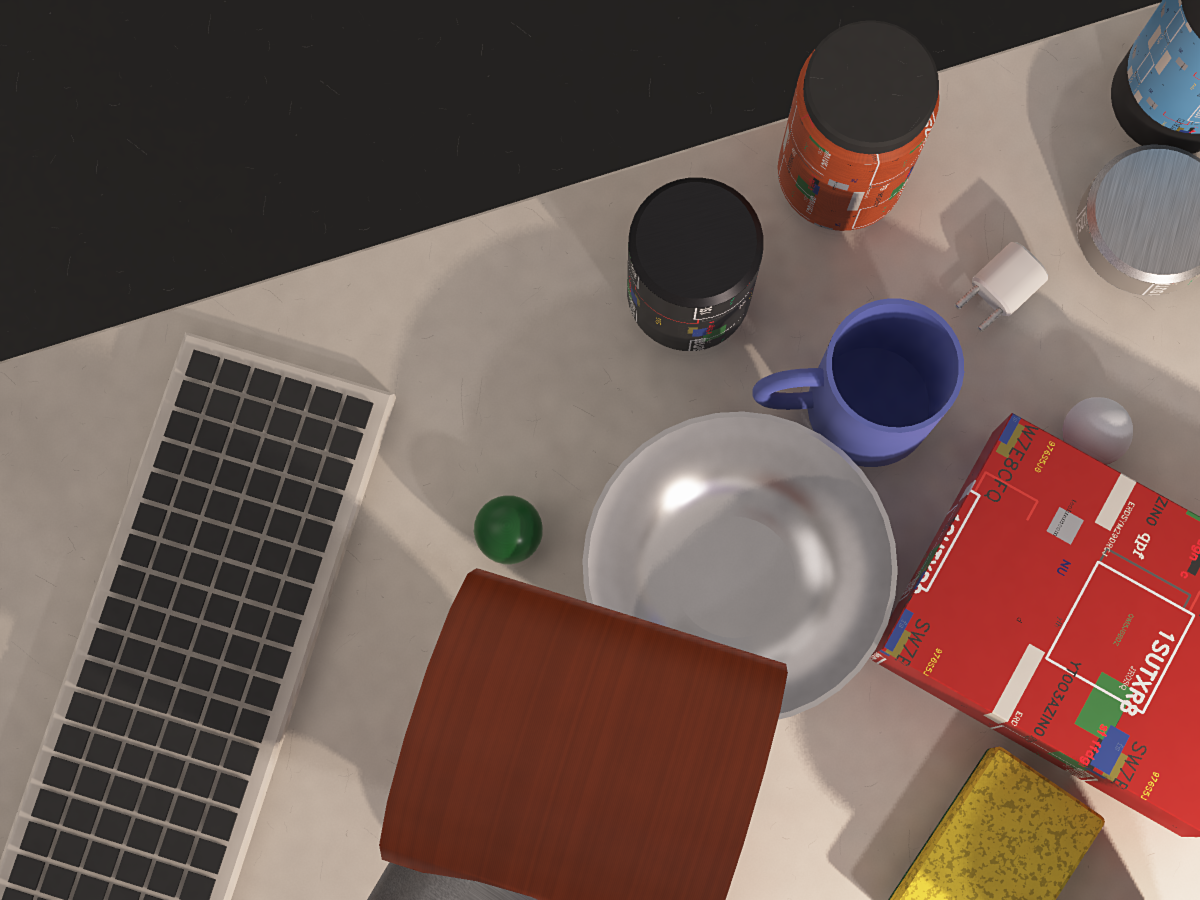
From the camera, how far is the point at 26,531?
115.8cm

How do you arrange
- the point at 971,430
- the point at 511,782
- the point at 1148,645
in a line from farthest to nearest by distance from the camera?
1. the point at 971,430
2. the point at 1148,645
3. the point at 511,782

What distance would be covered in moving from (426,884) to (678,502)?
56.7 centimetres

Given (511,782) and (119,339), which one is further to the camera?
(119,339)

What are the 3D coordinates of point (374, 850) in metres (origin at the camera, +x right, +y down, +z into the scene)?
(-0.128, 0.228, 1.124)

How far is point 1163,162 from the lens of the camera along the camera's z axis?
1.16m

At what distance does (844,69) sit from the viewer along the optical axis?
1050mm

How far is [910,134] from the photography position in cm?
104.5

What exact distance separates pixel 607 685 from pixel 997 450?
0.58m

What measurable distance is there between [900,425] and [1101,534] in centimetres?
13.7

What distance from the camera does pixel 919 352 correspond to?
1.14m

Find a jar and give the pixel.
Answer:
(857, 124)

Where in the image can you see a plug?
(1006, 282)

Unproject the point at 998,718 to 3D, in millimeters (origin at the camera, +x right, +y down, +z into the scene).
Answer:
(219, 147, 1083)

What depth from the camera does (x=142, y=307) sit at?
6.022ft

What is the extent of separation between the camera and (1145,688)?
1.08 metres

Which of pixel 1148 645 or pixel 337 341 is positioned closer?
pixel 1148 645

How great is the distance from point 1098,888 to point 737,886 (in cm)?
20.4

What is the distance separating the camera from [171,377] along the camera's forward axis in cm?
116.1
